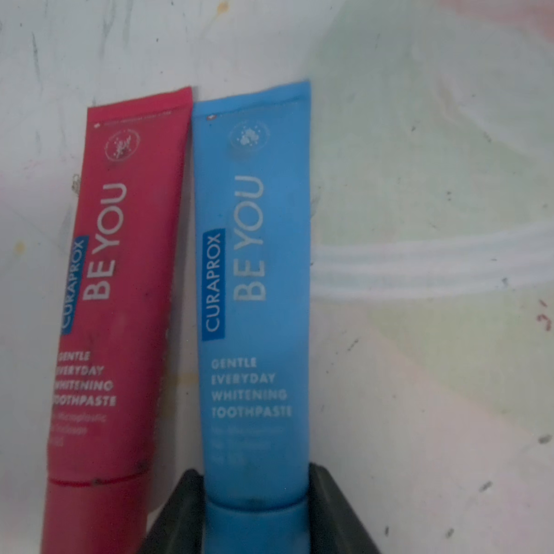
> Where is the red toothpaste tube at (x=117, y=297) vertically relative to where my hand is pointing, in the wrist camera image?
up 0.042 meters
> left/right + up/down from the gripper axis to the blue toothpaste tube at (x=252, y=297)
left 0.001 meters; up 0.046 meters
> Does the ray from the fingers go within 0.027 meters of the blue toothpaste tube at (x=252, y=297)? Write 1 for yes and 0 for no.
0
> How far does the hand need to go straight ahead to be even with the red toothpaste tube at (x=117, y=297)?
0.026 meters
